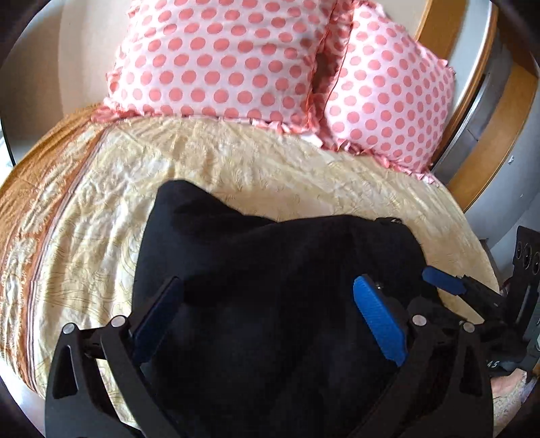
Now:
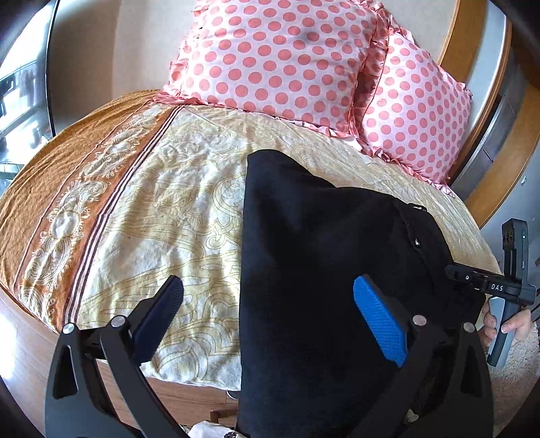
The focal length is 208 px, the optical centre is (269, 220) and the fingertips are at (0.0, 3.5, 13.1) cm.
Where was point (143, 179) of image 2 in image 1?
[62, 234]
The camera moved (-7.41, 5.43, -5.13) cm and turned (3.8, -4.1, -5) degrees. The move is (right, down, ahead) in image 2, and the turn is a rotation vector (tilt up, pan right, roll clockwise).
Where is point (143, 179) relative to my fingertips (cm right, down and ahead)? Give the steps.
Same point in image 1: (62, 234)
Lens distortion: too large to triangulate
Depth ≈ 20.9 cm
Right of the camera ≈ -14.8 cm
Down from the camera ≈ -4.8 cm
From the fingertips = (right, down, depth) − fingertips = (-14.8, -4.8, 20.9) − (0.0, 3.5, 13.1) = (-14.8, -8.3, 7.8) cm
Between the fingers? no
